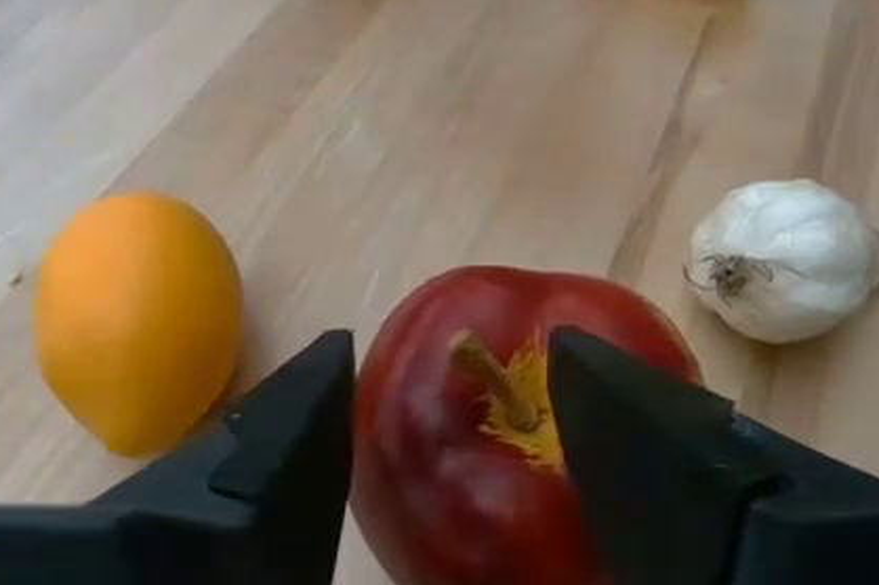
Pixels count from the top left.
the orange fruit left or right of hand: left
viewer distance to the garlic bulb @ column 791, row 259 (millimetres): 175
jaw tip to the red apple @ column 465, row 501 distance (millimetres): 22
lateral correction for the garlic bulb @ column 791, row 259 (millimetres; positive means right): +95
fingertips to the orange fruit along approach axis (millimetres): 62
